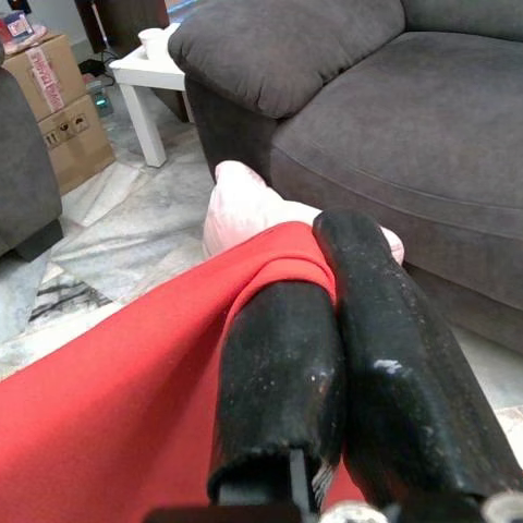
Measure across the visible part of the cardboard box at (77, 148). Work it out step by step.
True span ≈ 21.2 cm
Opposite edges: (62, 110), (89, 177)
Span in pixels = √((89 − 62)² + (177 − 110)²) = 72 px
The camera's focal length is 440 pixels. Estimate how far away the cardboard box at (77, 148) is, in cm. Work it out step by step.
Depth = focal length × true span ÷ span in pixels = 440 × 21.2 ÷ 72 = 129.6 cm
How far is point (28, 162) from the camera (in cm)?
103.7
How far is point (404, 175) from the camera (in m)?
0.678
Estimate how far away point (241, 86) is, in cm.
73.4
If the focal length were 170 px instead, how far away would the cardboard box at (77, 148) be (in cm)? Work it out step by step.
Depth = focal length × true span ÷ span in pixels = 170 × 21.2 ÷ 72 = 50.1 cm
